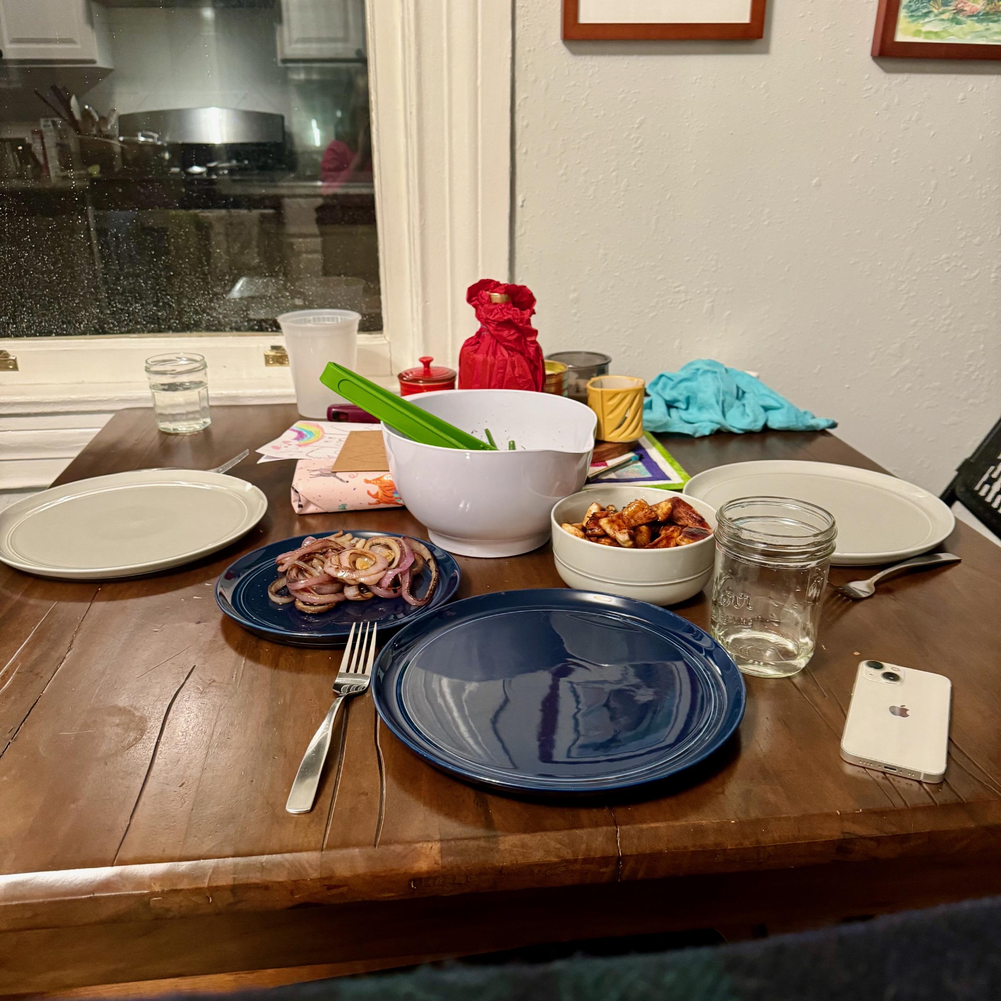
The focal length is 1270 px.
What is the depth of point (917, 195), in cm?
176.3
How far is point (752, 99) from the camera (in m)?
1.679
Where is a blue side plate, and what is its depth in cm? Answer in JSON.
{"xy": [558, 691], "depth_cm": 92.5}
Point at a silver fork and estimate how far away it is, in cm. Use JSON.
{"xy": [322, 739], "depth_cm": 88.5}
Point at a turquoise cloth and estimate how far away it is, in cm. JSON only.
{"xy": [721, 403], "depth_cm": 159.4}
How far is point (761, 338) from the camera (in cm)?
182.7
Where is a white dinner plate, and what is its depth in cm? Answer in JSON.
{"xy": [847, 497], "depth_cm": 127.6}
